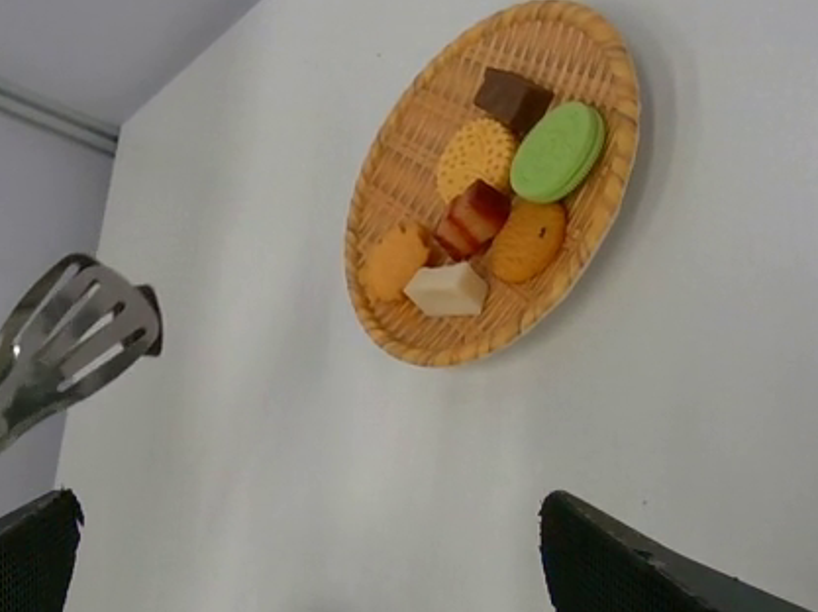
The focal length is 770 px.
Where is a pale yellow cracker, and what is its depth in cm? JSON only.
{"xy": [477, 152], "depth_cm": 37.0}
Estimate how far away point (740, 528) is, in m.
0.26
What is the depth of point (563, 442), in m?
0.32
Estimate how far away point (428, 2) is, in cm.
46.6
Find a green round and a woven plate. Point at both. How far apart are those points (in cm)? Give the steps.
Green round: at (562, 148), depth ≈ 32.2 cm
Woven plate: at (552, 40), depth ≈ 35.2 cm
Difference in the image plane ≈ 6.0 cm
Depth difference = 35.2 - 32.2 = 3.0 cm
Total distance = √(difference in the image plane² + depth difference²) = √(6.0² + 3.0²) = 6.7 cm
